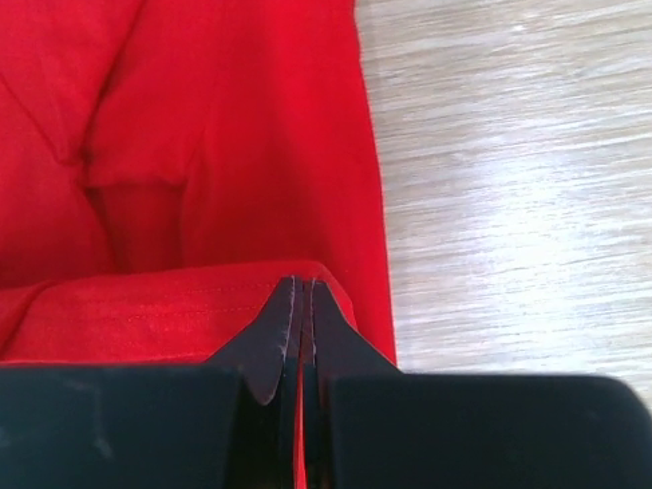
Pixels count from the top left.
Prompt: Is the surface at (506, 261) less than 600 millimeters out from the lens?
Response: Yep.

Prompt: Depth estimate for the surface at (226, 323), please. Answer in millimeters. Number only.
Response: 171

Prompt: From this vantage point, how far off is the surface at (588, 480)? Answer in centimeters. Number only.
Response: 3.1

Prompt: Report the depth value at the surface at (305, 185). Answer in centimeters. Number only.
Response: 22.3

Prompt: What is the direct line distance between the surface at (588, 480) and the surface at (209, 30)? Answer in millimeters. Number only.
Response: 226

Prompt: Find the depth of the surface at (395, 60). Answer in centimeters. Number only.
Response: 22.3

